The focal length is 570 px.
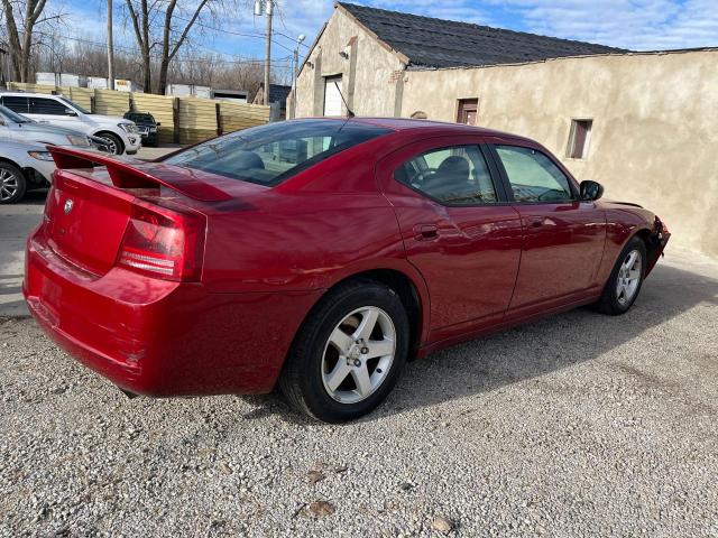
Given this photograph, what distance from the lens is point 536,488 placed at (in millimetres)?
2523

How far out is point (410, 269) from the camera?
2.94m

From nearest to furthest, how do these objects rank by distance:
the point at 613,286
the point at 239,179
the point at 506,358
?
the point at 239,179
the point at 506,358
the point at 613,286

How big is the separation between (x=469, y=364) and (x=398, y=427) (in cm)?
99

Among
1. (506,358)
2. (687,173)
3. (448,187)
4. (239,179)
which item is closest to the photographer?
(239,179)

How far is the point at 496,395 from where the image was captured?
3354 mm

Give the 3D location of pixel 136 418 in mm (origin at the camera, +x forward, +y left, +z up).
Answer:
(2793, 1086, -730)

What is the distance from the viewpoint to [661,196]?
867 cm

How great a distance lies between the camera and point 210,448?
2609 mm

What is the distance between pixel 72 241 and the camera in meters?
2.65

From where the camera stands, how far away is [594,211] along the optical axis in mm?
4348

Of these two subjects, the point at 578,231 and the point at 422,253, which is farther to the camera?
the point at 578,231

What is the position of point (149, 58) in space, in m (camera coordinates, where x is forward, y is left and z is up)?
(35.16, 12.84, 12.91)

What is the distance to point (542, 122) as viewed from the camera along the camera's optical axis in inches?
413

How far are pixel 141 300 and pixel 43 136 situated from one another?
8568mm

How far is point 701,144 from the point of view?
810 cm

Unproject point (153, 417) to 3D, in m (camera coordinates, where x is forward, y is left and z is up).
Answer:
(2.82, 1.01, -0.73)

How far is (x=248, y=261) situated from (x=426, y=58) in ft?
45.0

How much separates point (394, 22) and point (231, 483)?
17.0m

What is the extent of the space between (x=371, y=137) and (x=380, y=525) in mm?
1933

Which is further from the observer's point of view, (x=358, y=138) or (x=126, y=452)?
(x=358, y=138)

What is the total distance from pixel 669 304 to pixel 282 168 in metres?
4.49
